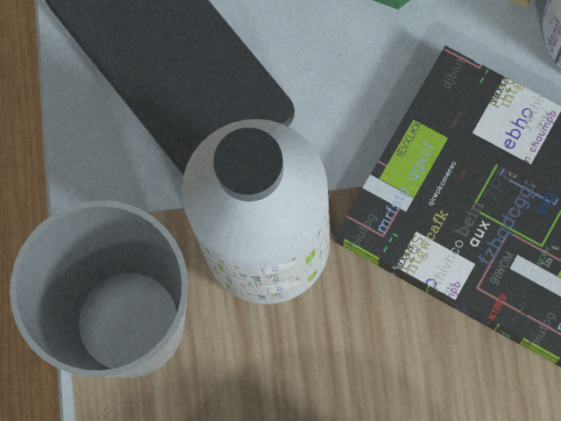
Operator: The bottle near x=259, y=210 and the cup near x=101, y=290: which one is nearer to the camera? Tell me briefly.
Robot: The bottle is the nearer one.
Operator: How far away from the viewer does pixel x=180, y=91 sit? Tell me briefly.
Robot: Roughly 0.866 meters.
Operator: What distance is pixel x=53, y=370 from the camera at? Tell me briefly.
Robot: About 1.718 meters from the camera.
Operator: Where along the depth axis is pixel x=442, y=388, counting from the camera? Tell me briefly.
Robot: Depth: 0.833 meters.
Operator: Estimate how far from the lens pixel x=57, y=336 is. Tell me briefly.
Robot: 0.792 meters from the camera.
